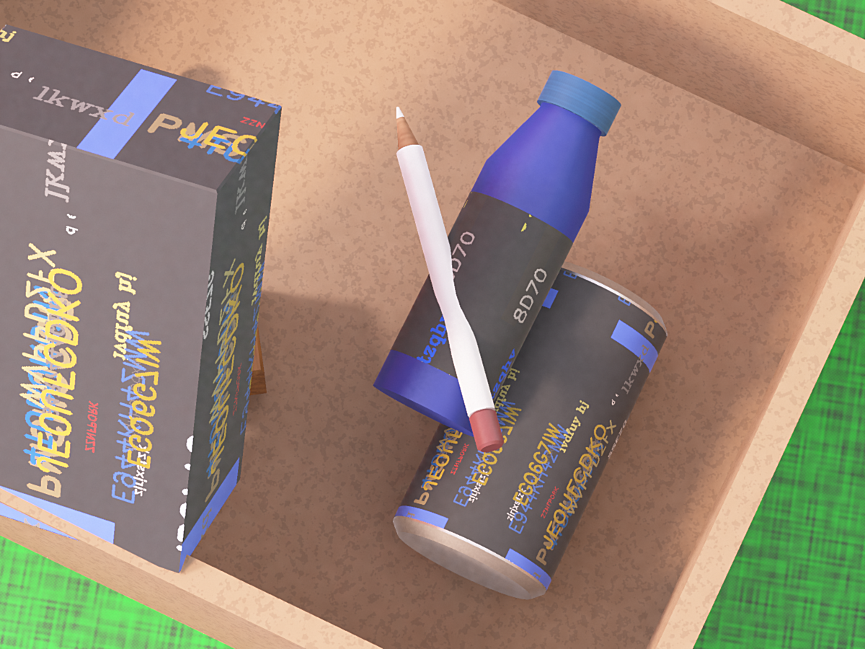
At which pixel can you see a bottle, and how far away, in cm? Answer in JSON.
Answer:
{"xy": [504, 249], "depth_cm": 128.7}

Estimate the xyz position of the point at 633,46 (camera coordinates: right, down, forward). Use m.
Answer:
(0.082, -0.113, 1.386)

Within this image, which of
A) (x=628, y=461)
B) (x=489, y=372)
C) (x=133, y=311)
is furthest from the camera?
(x=628, y=461)

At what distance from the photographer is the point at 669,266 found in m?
1.392

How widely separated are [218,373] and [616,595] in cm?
23.1

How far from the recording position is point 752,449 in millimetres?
1258

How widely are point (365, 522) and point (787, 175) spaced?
0.740 feet

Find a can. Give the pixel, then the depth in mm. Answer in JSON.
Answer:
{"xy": [547, 439], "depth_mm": 1310}

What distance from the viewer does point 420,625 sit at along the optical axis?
53.48 inches

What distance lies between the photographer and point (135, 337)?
46.73 inches

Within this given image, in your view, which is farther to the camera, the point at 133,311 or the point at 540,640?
the point at 540,640

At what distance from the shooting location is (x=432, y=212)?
51.12 inches

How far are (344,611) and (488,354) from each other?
138 mm

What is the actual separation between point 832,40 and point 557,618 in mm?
256

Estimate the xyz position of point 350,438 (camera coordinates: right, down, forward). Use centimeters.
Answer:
(-3.3, 4.6, 137.4)

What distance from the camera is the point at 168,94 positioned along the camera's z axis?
1.184 m

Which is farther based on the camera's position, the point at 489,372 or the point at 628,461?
the point at 628,461

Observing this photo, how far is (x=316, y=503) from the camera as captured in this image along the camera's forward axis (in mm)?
1368

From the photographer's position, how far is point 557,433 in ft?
4.302
